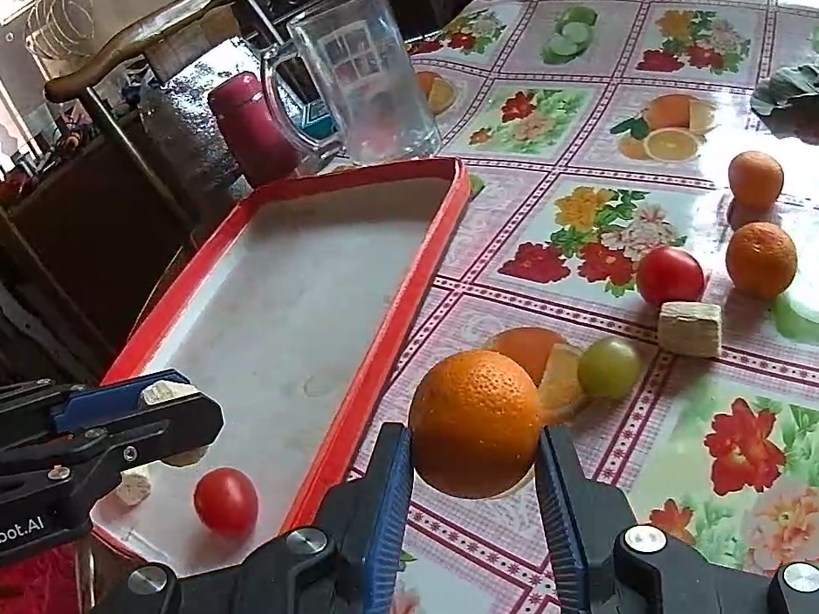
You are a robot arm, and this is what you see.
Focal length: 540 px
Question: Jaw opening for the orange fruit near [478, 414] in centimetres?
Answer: 2.8 cm

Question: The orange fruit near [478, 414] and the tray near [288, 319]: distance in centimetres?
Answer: 25.4 cm

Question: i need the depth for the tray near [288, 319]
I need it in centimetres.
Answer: 33.4 cm

